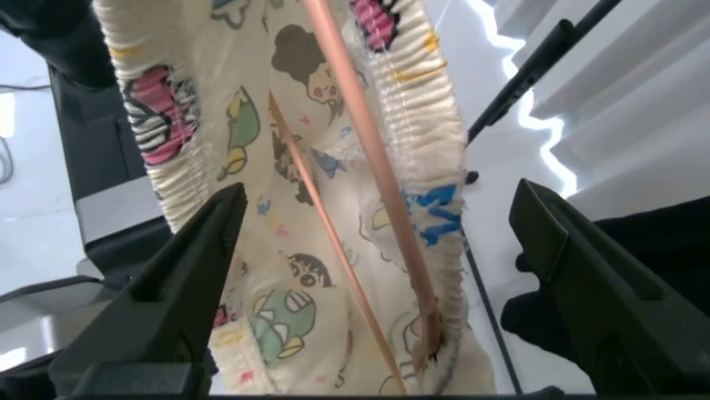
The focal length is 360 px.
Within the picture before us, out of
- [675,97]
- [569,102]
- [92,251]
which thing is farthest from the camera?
[569,102]

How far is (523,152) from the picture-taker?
123.1 centimetres

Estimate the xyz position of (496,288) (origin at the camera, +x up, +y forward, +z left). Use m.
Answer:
(-0.283, 1.121, -0.462)

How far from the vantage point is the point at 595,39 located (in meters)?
0.959

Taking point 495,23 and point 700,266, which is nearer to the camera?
point 700,266

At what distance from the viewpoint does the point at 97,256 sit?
0.364 m

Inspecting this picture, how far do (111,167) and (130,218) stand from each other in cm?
6.3

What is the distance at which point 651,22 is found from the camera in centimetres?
82.7

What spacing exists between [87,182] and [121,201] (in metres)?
0.046

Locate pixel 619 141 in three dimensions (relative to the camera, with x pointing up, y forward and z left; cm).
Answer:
(15.7, 96.6, -74.2)

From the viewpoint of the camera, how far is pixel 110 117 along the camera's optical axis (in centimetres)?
39.0

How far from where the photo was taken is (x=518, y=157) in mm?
1229

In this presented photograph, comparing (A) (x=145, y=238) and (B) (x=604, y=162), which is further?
(B) (x=604, y=162)

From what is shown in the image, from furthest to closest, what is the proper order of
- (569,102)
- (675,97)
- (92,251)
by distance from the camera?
(569,102) → (675,97) → (92,251)

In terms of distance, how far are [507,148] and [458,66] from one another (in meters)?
0.362

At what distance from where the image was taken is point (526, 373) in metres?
1.055

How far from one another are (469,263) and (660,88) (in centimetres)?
66.7

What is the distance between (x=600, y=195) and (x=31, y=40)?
124.8cm

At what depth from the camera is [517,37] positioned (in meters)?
1.267

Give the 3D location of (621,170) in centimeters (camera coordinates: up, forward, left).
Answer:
(7.6, 95.3, -73.8)

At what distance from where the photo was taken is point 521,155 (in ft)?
4.037

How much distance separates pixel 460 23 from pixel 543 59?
0.884 m

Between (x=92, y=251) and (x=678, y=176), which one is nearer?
(x=92, y=251)
